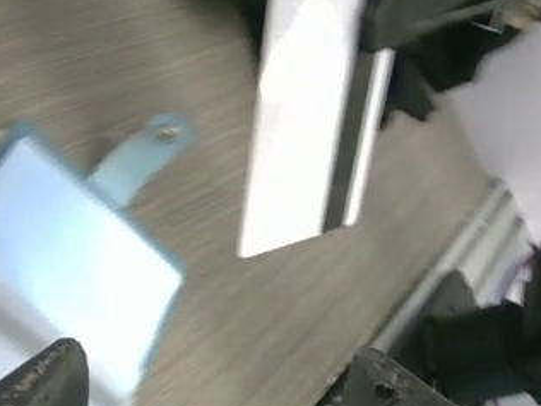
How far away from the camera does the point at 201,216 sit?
38.5cm

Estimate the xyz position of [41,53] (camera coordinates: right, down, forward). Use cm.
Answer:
(-10.4, -6.7, 33.7)

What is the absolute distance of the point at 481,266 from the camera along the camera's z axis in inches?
25.84

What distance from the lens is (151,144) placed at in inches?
12.97

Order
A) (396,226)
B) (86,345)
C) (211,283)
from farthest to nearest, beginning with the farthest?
(396,226), (211,283), (86,345)

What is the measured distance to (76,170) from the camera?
1.051 ft

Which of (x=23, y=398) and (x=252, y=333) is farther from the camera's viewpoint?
(x=252, y=333)

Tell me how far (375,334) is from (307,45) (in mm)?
318

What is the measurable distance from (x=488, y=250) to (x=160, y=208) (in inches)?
15.94

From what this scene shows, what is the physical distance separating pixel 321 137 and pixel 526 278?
0.993 feet

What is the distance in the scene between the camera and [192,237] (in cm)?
37.3

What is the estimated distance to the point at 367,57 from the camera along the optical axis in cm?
22.0

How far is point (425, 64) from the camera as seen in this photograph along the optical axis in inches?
26.09

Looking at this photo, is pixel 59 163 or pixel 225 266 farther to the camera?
pixel 225 266

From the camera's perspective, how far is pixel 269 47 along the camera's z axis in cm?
19.2

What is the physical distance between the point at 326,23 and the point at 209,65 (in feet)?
0.80

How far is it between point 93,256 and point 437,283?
34.1cm

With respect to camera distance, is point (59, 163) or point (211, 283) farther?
point (211, 283)

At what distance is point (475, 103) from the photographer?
0.76 metres

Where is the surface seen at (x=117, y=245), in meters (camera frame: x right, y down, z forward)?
(-0.066, 0.019, 0.315)

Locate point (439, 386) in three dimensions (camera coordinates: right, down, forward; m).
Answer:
(0.111, 0.121, 0.485)

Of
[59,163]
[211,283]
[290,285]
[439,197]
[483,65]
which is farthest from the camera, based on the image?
[483,65]

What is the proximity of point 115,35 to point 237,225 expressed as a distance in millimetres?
117
